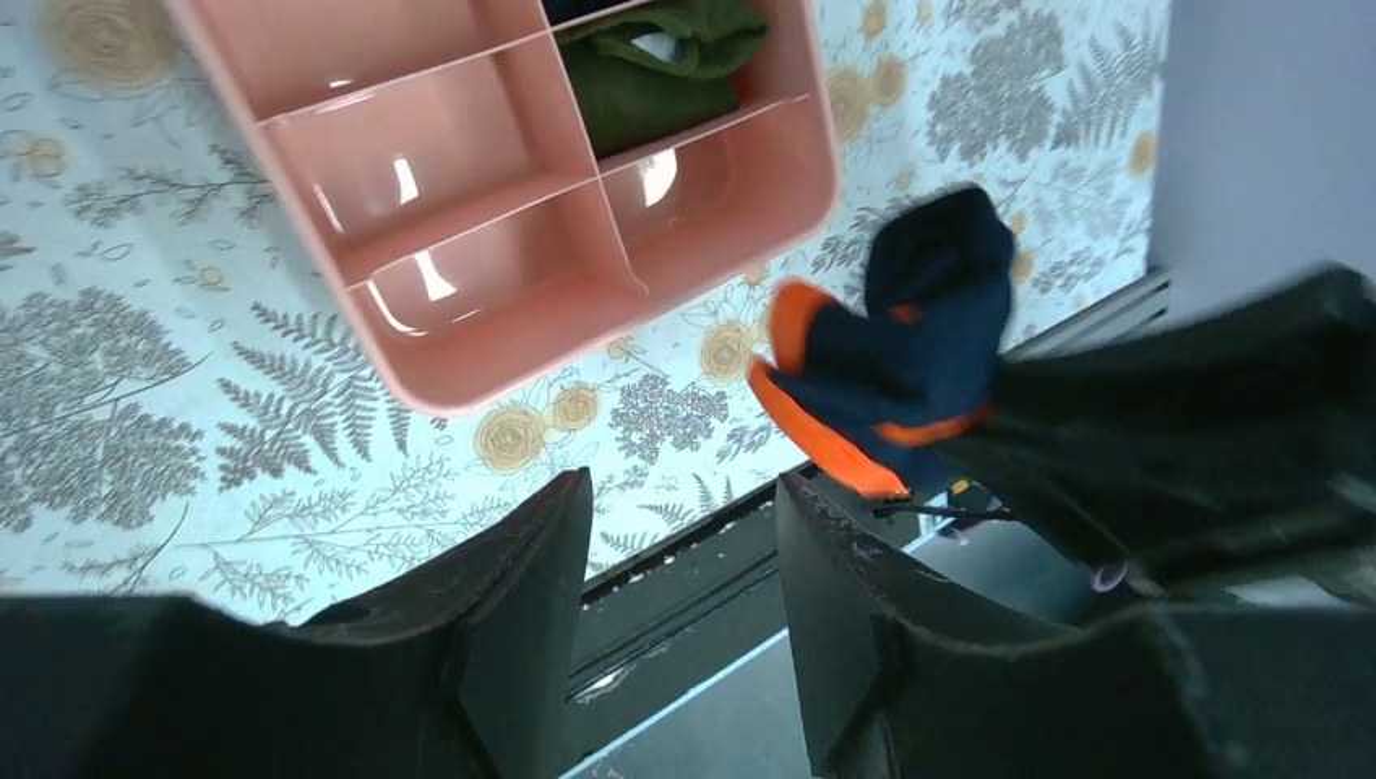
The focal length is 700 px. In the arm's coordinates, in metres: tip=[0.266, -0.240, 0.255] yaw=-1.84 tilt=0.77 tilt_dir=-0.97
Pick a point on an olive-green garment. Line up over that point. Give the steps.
Olive-green garment: pixel (646, 96)
Spot straight below the gripper: (428, 304)
Offset right in the picture ≈ 0.095 m
Offset up in the picture ≈ 0.097 m
Picture right, in the arm's axes = (cos(yaw), sin(yaw)) = (cos(-1.84), sin(-1.84)) = (-0.266, -0.964)
Picture up, in the arm's axes = (-sin(yaw), cos(yaw)) = (0.964, -0.266)
Move = offset right × picture right + offset up × picture up = 0.095 × (-0.266, -0.964) + 0.097 × (0.964, -0.266) = (0.068, -0.117) m
Goal = tip + move = (0.266, -0.240) + (0.068, -0.117) = (0.334, -0.357) m
Distance to move = √(0.068² + (-0.117)²) = 0.135 m
Lined up before the move (within 0.02 m)? 0.135 ≥ 0.02, so no
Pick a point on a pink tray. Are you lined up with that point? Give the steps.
Pink tray: pixel (503, 247)
Spot straight below the gripper: (428, 304)
Offset right in the picture ≈ 0.040 m
Offset up in the picture ≈ 0.027 m
Picture right, in the arm's axes = (cos(yaw), sin(yaw)) = (cos(-1.84), sin(-1.84)) = (-0.266, -0.964)
Picture up, in the arm's axes = (-sin(yaw), cos(yaw)) = (0.964, -0.266)
Move = offset right × picture right + offset up × picture up = 0.040 × (-0.266, -0.964) + 0.027 × (0.964, -0.266) = (0.015, -0.046) m
Goal = tip + move = (0.266, -0.240) + (0.015, -0.046) = (0.281, -0.286) m
Distance to move = √(0.015² + (-0.046)²) = 0.048 m
Lined up (within 0.02 m)? 0.048 ≥ 0.02, so no
